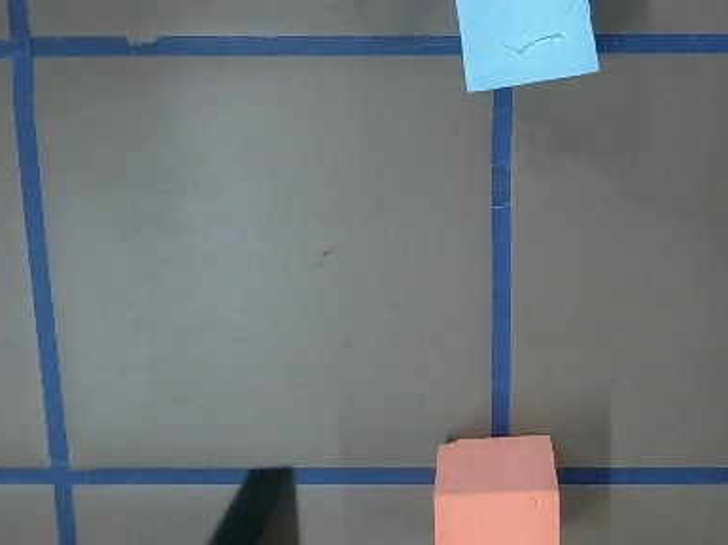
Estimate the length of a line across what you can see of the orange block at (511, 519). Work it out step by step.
Actual size ≈ 6.0 cm
Edge pixels: (435, 519), (560, 519)
Size in pixels = 560 - 435 = 125 px
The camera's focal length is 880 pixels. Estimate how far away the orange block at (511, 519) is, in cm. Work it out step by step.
Distance from the camera = focal length · actual size / size in pixels = 880 · 6.0 / 125 = 42.2 cm
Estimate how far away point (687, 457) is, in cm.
48.5
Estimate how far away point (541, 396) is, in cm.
47.9
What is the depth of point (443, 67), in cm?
44.7
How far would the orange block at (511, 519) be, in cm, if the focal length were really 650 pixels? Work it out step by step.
Distance from the camera = focal length · actual size / size in pixels = 650 · 6.0 / 125 = 31.2 cm
